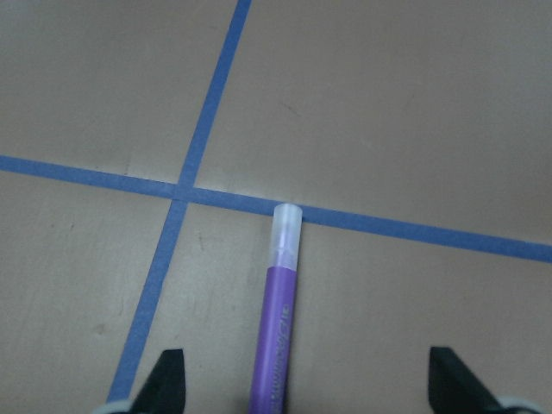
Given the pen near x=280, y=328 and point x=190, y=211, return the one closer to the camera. the pen near x=280, y=328
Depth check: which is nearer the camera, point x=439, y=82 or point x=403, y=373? point x=403, y=373
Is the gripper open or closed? It is open.
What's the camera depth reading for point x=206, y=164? approximately 0.241 m
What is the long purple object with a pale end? It looks like a marker or pen.
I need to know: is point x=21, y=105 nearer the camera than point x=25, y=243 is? no
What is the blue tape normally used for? It is normally used for marking lines or masking off areas on a surface.
